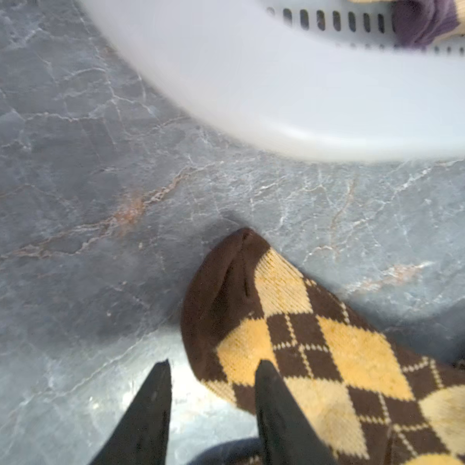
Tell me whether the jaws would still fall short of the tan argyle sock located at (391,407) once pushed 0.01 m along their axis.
Yep
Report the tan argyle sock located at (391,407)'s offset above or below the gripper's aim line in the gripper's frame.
Down: 0.065 m
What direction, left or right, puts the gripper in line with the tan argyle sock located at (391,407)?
right
